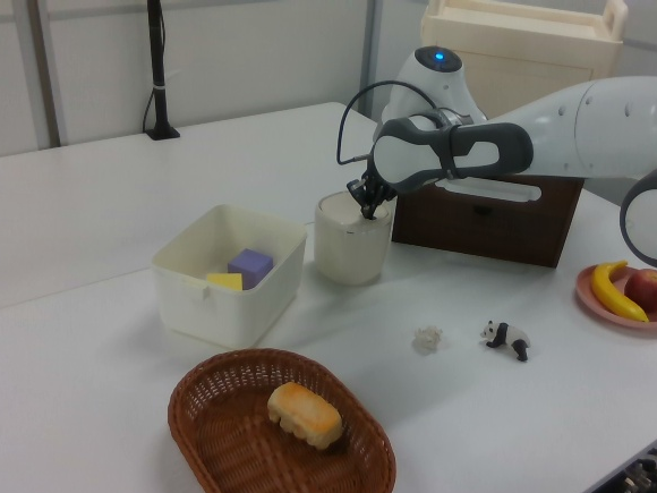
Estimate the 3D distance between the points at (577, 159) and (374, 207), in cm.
50.9
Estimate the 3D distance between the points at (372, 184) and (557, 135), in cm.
43.0
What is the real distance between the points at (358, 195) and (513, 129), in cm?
41.0
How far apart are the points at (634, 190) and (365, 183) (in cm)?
54.9
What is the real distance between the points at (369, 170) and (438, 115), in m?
0.21
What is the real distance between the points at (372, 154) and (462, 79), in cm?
21.1
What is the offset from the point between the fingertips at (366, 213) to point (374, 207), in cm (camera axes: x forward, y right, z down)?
-2.5, 1.4, -0.8
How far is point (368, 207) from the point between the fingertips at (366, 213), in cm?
3.1
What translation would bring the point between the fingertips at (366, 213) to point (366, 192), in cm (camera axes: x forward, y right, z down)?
-5.0, -0.1, -3.3
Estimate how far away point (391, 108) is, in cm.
102.9
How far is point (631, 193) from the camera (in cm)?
66.9
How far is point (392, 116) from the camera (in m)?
1.03
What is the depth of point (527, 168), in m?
0.80
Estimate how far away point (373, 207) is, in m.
1.23
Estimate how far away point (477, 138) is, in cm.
82.3
